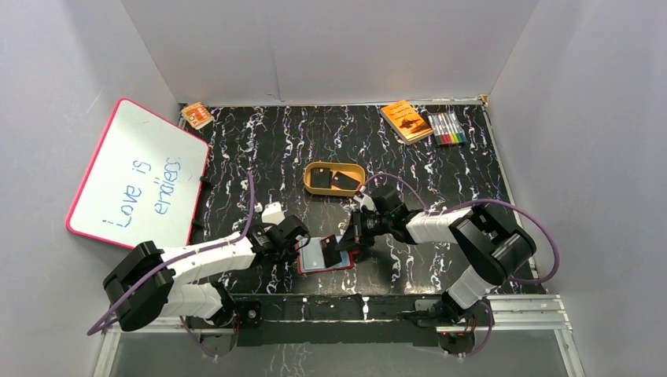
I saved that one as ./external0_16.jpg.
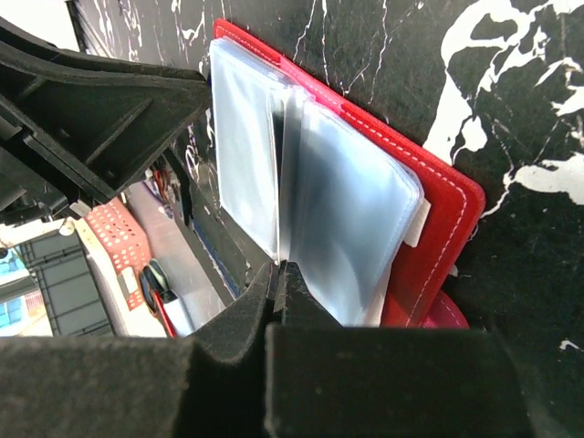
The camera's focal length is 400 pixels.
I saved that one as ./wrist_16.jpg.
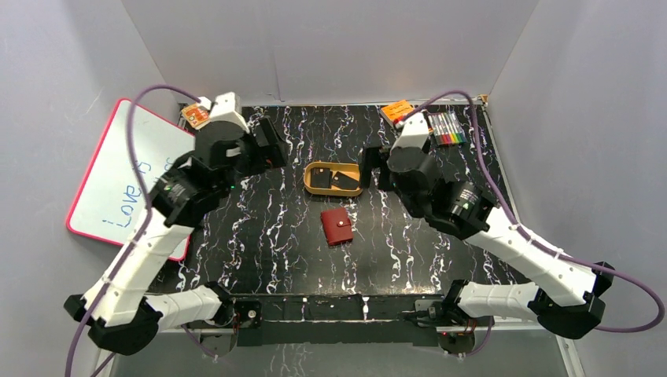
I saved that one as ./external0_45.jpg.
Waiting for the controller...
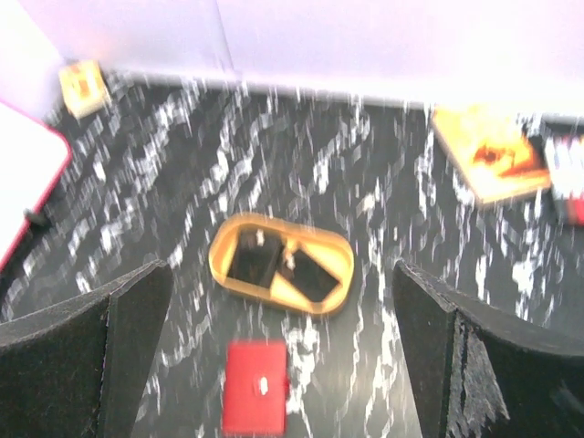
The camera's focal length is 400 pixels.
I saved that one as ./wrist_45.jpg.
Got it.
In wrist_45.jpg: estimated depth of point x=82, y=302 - 101 mm.
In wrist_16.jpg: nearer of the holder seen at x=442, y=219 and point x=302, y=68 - The holder seen at x=442, y=219.
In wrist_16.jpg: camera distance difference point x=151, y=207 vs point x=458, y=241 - 487 mm.
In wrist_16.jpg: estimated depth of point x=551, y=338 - 100 mm.
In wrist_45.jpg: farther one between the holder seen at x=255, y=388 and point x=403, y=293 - The holder seen at x=255, y=388.
